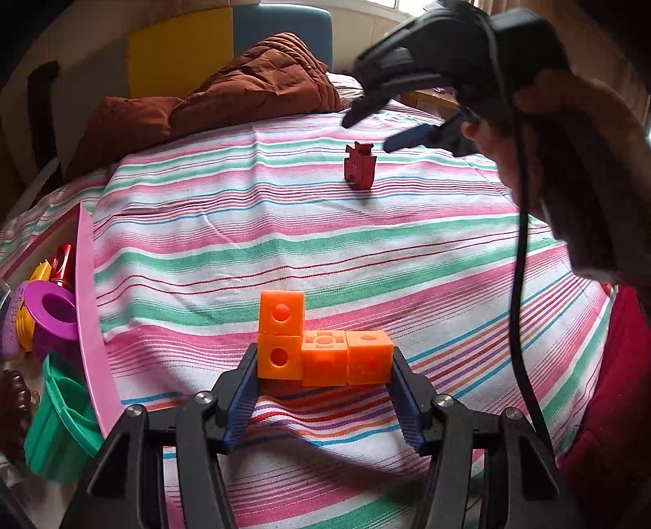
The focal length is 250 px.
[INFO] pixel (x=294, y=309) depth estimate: 0.106 m.
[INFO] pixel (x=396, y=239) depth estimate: 0.187 m.
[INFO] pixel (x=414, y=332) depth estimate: 0.137 m.
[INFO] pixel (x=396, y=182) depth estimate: 0.242 m.
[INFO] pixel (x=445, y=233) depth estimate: 0.199 m.
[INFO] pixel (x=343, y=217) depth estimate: 0.197 m.
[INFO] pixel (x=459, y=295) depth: 0.157 m.
